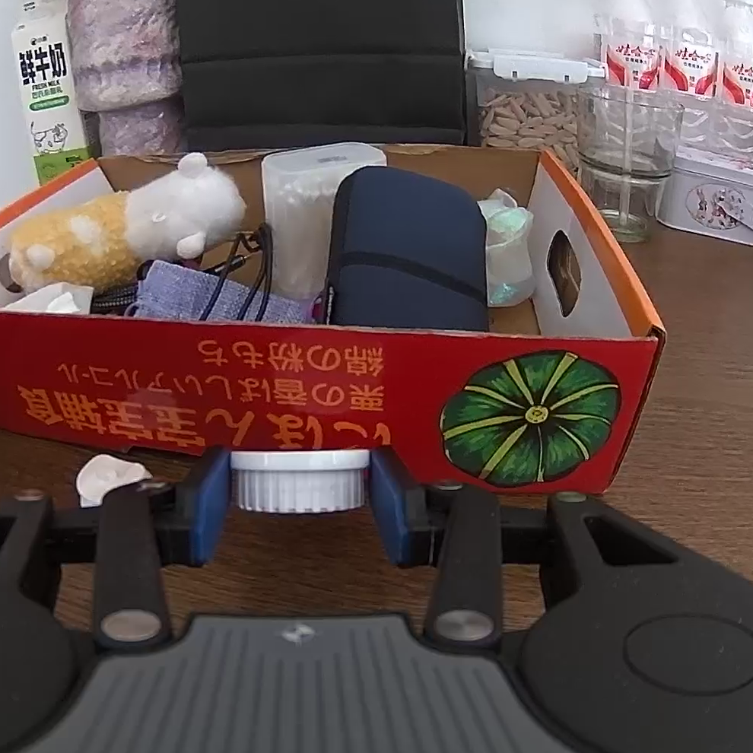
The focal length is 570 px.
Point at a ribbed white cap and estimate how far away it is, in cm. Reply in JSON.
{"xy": [300, 481], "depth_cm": 12.5}
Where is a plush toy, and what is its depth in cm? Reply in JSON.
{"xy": [132, 233], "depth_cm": 30.1}
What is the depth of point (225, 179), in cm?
29.8
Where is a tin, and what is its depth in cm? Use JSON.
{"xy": [718, 195], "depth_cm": 36.0}
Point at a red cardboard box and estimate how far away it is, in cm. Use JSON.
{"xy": [223, 386], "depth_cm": 18.8}
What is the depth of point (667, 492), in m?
0.18
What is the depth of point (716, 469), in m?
0.18
